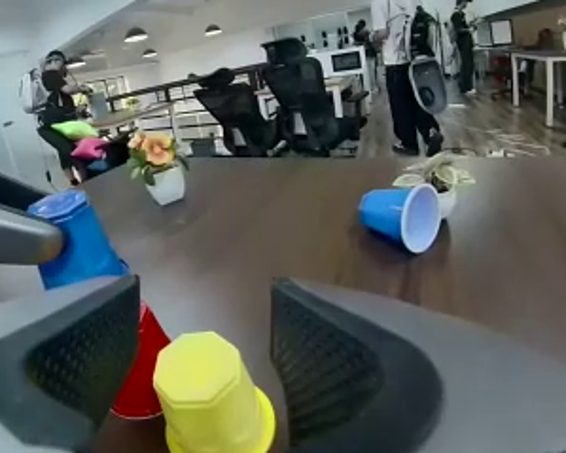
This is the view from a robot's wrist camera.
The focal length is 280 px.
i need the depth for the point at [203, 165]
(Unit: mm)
703 mm from the camera.
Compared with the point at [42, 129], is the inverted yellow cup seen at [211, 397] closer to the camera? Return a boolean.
True
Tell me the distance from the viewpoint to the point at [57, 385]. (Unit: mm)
Close to 55 mm.
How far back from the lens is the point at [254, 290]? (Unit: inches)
12.4 in from the camera.
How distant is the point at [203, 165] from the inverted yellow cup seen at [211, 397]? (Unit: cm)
It comes to 63.5 cm.
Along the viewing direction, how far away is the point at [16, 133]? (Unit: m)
The point at [16, 133] sits about 3.197 m away.
